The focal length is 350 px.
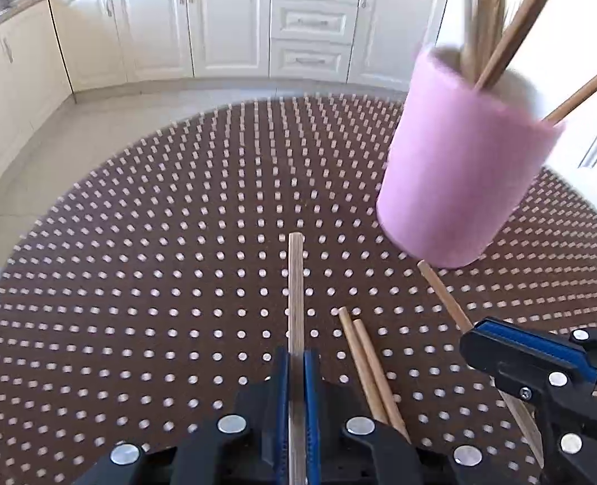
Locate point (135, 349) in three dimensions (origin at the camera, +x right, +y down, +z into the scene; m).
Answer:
(-0.078, 0.050, 0.147)

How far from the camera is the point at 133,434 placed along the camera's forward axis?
0.122 m

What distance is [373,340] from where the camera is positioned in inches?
6.42

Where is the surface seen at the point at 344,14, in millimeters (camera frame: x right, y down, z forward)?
(197, -1003, 1272)

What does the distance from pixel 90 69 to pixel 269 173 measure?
186.4 cm

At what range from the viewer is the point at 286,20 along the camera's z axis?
1311mm

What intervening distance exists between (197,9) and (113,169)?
147.0cm

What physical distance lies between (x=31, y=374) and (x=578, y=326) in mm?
327

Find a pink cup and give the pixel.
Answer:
[465, 162]

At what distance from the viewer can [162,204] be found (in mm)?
205

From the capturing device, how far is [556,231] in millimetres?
221

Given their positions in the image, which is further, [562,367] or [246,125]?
[246,125]

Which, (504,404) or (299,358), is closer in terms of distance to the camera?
(299,358)

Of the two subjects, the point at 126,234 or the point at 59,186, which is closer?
the point at 126,234

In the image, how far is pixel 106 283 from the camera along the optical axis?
168mm

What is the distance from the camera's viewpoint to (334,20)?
1.299 meters

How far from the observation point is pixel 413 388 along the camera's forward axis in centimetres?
14.8

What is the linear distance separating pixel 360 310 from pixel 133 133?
4.778 ft
